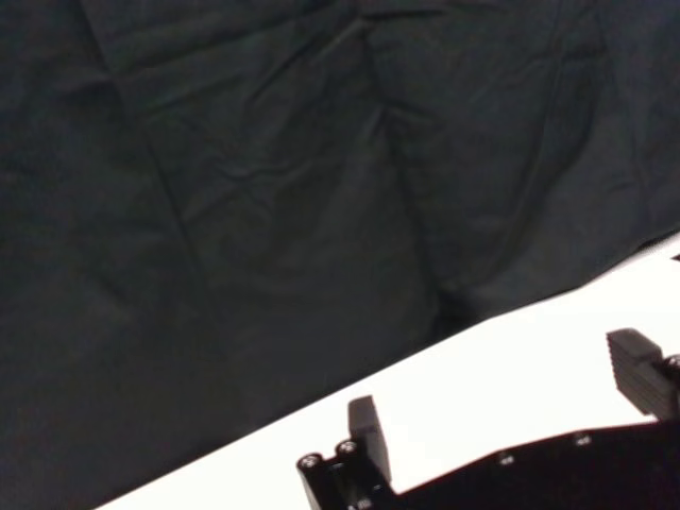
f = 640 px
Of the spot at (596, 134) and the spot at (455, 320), the spot at (455, 320) is lower.
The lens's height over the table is 217 mm.
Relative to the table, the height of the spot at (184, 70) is 251 mm.
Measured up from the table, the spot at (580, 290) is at 0 mm.
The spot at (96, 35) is 283 mm above the table.
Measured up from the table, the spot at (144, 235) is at 168 mm.
